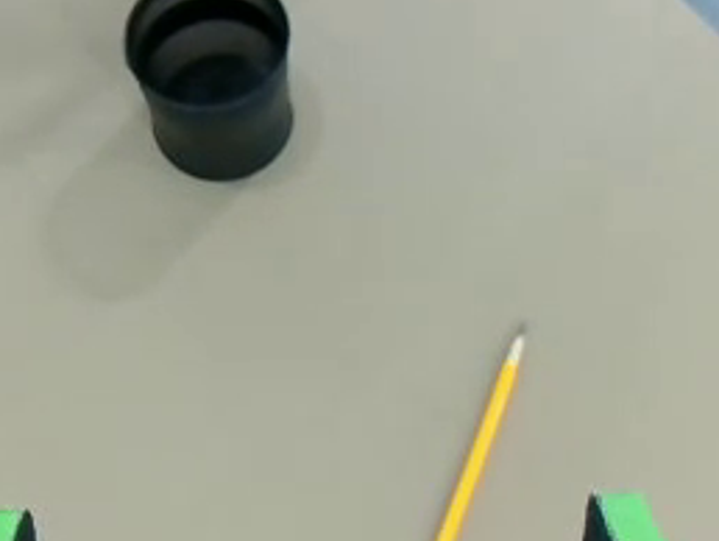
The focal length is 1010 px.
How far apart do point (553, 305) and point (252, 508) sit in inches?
7.74

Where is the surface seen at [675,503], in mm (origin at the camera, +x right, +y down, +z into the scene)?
(173, 127, 526)

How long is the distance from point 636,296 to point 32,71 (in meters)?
0.379

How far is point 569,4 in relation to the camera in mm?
609

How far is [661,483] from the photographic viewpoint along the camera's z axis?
52.9 centimetres

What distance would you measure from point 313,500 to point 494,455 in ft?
0.323

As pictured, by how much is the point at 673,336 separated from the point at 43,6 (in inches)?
16.71

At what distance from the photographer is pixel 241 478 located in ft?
1.713

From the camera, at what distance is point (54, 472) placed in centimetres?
51.8

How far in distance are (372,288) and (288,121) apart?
104mm

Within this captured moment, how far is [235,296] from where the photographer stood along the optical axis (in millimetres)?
549

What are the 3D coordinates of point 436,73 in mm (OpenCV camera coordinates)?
(46, -116, 591)

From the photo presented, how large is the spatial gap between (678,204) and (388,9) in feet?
0.684

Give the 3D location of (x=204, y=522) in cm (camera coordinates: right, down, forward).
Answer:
(-8.0, 13.2, 51.5)

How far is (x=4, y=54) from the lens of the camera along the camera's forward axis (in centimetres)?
58.4

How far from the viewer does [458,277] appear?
557mm

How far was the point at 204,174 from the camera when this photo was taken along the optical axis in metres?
0.559

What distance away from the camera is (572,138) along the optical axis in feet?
1.913
